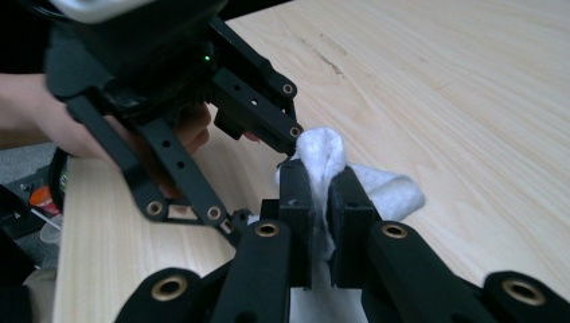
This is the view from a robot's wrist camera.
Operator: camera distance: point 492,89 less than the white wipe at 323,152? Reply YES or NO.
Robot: NO
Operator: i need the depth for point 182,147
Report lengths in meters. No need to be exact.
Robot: Approximately 0.12m.
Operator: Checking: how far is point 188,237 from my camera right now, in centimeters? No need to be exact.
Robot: Maybe 19cm.
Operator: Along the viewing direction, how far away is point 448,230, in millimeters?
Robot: I'd estimate 175mm.
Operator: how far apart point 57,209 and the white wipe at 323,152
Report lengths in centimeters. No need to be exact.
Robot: roughly 116cm
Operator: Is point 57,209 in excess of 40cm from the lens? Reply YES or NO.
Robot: YES
